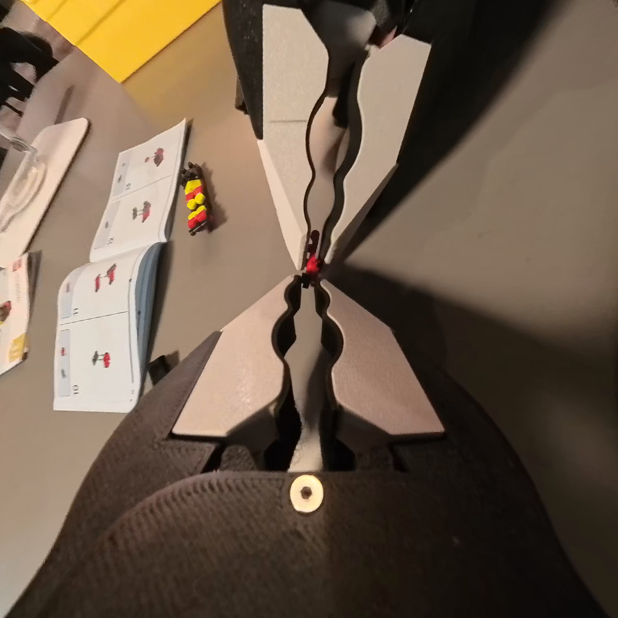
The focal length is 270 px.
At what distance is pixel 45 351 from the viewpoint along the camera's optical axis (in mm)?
258

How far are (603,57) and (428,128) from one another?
7.9 centimetres

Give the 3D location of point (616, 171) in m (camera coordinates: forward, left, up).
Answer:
(0.116, -0.132, 0.059)

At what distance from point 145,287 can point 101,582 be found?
199 millimetres

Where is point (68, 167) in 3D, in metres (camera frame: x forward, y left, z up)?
(0.361, 0.319, 0.187)

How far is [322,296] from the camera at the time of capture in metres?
0.12

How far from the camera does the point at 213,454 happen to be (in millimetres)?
60

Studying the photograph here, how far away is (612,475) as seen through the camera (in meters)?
0.09

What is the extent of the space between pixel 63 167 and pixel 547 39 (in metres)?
0.50

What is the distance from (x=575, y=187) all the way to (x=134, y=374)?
0.27 meters

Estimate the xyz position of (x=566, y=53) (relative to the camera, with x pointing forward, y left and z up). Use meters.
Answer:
(0.138, -0.131, 0.130)

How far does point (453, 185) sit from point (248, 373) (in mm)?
141

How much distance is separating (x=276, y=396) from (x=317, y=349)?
0.254 feet

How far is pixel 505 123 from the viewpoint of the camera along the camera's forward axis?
14.1cm

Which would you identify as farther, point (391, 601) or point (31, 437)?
point (31, 437)

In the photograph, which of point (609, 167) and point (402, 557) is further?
point (609, 167)

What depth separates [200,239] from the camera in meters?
0.21

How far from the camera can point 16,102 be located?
7.712 ft

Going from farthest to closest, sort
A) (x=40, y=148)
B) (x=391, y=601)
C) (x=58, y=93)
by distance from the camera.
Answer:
(x=58, y=93) → (x=40, y=148) → (x=391, y=601)

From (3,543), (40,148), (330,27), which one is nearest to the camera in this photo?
(330,27)

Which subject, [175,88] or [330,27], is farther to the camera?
[175,88]

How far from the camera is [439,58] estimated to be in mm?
107

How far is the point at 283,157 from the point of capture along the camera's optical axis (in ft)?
0.39
